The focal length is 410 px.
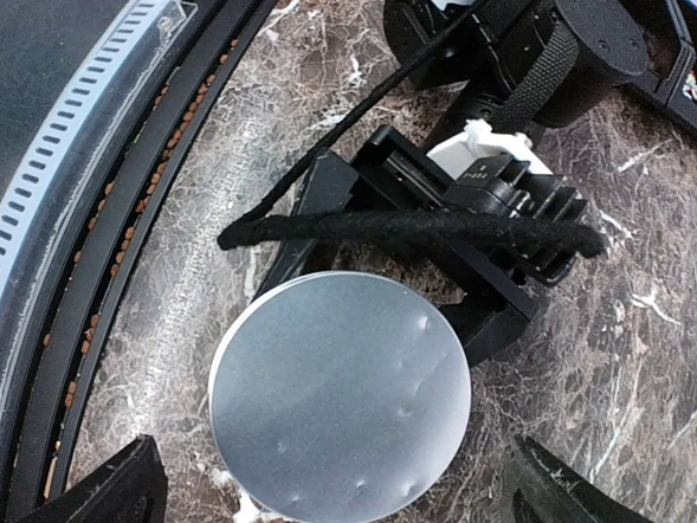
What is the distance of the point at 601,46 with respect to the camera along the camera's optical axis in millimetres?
122

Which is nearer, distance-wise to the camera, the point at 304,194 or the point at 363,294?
the point at 363,294

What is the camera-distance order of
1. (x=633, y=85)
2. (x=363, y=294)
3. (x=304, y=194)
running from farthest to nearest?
1. (x=633, y=85)
2. (x=304, y=194)
3. (x=363, y=294)

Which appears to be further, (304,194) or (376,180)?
(376,180)

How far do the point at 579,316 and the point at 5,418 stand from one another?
39.4 cm

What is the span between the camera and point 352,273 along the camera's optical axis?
12.7cm

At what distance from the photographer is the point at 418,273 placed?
9.60 inches

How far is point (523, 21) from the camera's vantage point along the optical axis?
148 mm

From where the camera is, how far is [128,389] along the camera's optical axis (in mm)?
204

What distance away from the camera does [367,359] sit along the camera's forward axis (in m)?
0.123

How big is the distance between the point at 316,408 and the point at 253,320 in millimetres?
32

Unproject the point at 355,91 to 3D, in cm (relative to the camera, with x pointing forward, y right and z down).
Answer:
(27.0, 0.6, -12.0)

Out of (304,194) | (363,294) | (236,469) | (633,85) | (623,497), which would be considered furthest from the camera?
(633,85)

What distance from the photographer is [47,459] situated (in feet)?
0.605

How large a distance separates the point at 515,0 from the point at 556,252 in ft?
0.431

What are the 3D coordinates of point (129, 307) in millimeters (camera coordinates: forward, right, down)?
(215, -129, 27)

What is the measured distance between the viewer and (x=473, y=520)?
212mm

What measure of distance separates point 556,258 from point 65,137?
30.0 cm

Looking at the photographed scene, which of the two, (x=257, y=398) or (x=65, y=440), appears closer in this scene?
(x=257, y=398)

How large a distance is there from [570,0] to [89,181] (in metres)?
0.286

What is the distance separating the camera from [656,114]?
0.324m

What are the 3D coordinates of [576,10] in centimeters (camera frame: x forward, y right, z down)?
(12.3, 9.2, -9.9)

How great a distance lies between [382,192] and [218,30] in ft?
0.677
